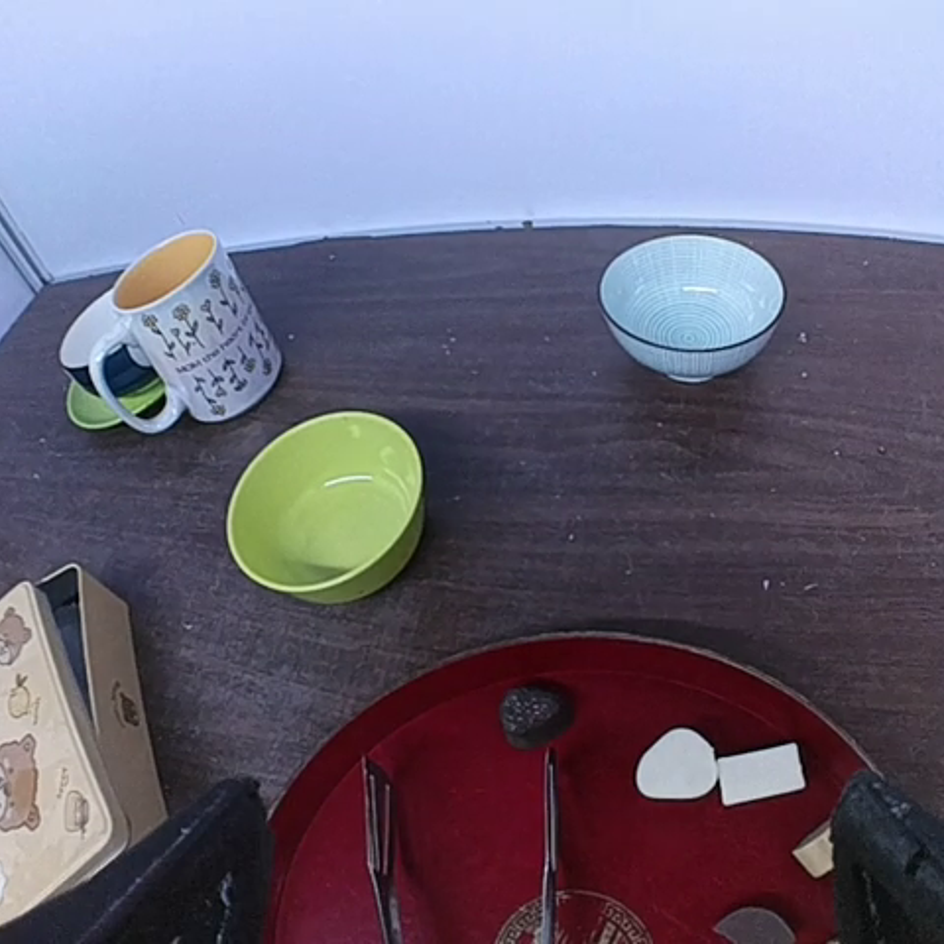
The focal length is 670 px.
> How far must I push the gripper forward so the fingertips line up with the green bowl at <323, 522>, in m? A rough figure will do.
0.27
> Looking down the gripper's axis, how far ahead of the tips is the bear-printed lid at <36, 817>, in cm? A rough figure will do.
8
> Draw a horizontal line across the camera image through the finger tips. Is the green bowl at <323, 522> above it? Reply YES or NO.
YES
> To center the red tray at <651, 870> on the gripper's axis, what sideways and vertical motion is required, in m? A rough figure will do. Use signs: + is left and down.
-0.05, 0.17
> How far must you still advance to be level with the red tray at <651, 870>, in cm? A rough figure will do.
10
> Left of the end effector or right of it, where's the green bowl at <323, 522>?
left
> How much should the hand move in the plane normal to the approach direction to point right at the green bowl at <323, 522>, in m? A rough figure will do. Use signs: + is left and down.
0.13, 0.09
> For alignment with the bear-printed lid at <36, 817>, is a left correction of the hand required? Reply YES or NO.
YES
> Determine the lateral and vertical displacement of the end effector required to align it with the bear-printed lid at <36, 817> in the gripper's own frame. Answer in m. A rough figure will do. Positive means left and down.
0.25, 0.16
